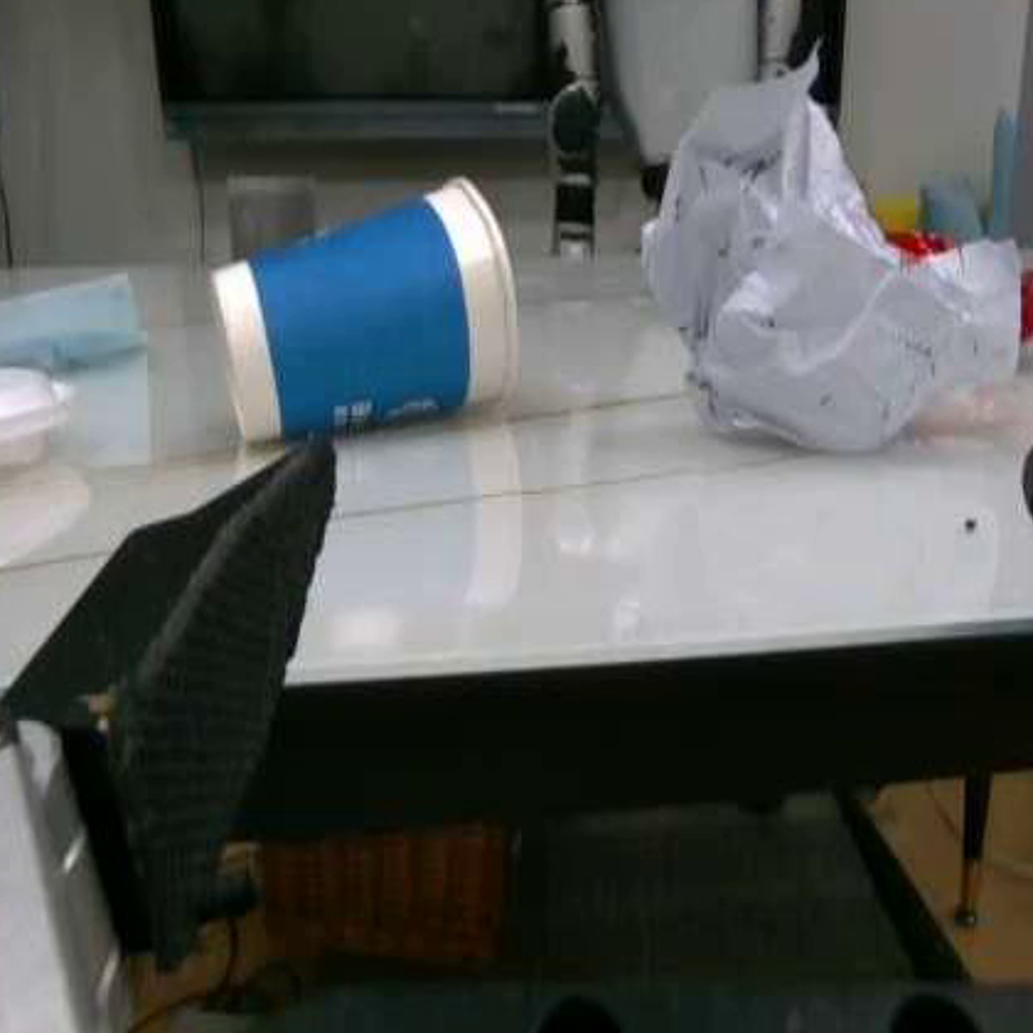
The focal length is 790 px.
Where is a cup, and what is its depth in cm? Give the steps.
Position in the image: (367, 311)
Edges: (226, 335), (512, 285)
Apparent size = √((512 − 226)² + (335 − 285)²) = 290 px
Physical size ≈ 11.9 cm
Depth = focal length × physical size ÷ apparent size = 790 × 11.9 ÷ 290 = 32.4 cm
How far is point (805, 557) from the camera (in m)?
0.251
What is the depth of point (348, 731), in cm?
20.5
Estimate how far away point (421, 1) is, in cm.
224.8
